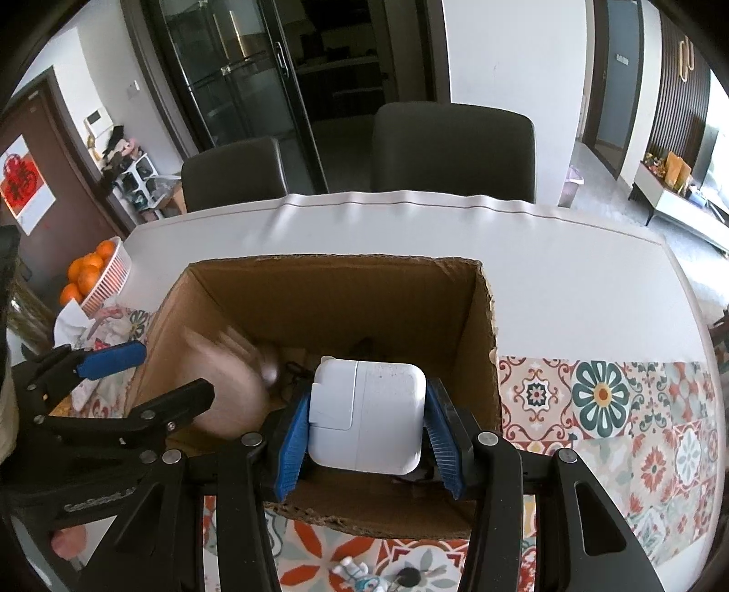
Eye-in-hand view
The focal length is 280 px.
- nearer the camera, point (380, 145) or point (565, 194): point (380, 145)
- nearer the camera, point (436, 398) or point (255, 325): point (436, 398)
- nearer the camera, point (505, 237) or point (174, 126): point (505, 237)
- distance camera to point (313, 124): 281.2 centimetres
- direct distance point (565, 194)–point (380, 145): 144.8 centimetres
